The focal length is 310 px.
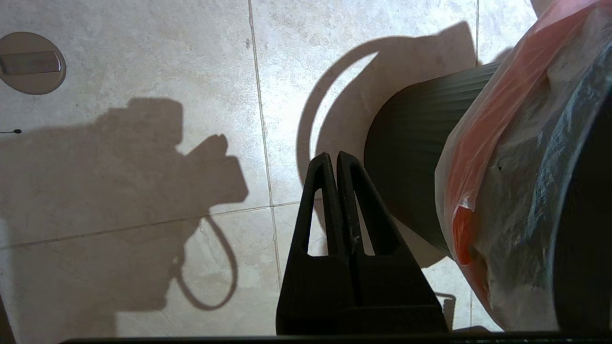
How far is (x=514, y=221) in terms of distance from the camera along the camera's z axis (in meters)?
0.160

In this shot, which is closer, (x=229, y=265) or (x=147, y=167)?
(x=147, y=167)

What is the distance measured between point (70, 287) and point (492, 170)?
424 mm

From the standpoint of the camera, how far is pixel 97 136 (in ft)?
1.074

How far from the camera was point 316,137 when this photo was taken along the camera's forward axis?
0.387 m

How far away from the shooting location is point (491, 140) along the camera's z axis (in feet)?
0.560

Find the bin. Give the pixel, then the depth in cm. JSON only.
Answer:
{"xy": [411, 157], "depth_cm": 29.6}

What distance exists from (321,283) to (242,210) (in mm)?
316

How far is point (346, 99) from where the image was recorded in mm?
387

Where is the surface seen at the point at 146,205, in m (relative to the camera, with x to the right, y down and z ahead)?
(-0.176, 0.034, 0.352)

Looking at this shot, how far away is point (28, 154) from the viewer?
313 millimetres

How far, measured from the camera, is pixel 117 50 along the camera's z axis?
1.042 feet

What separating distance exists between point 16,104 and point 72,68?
2.45 inches

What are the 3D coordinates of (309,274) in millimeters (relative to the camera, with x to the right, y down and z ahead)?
(2, 24, 77)

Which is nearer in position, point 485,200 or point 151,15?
point 485,200

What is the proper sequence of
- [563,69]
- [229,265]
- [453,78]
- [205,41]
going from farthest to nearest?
[229,265] > [205,41] > [453,78] > [563,69]

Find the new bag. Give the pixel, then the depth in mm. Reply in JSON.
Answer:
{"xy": [483, 119], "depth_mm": 176}

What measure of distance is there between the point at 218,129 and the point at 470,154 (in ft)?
0.870

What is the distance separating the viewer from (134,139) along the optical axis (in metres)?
0.338
